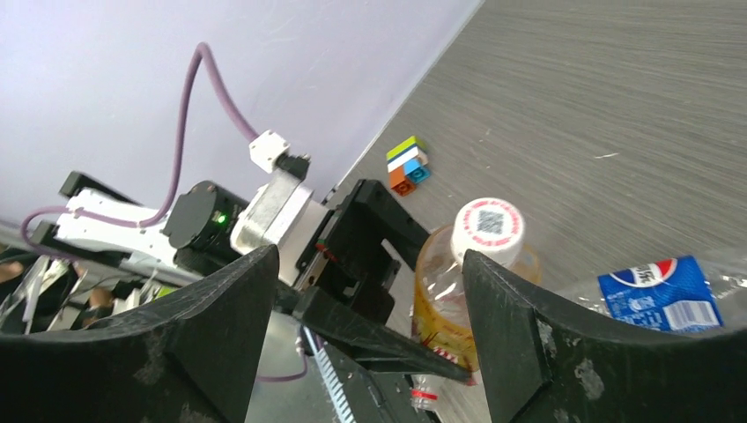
Q: If the gripper must move toward the white cap at pixel column 489, row 224, should it shift left or right in the camera image?
A: Right
Q: In a nearest-first ordering of the white cap at pixel column 489, row 224 and the Pepsi bottle at pixel column 680, row 295 by distance from the camera, would placing the Pepsi bottle at pixel column 680, row 295 second be wrong or correct?
A: Correct
Q: Pushing the white cap at pixel column 489, row 224 leftward: does that bring it nearer the image centre?
A: Yes
Q: Reading the photo row by row from the top, which of the Pepsi bottle at pixel column 680, row 295 or the white cap at pixel column 489, row 224 would you reach first?
A: The white cap
Q: If you swept your gaze across the photo from one side edge to the other, which edge, right or left, should you start from to reach the Pepsi bottle at pixel column 680, row 295 as early as possible?
A: Right
Q: Rebuilding this photo as paper cutout layers, should the white cap at pixel column 489, row 224 be placed behind the Pepsi bottle at pixel column 680, row 295?
A: No
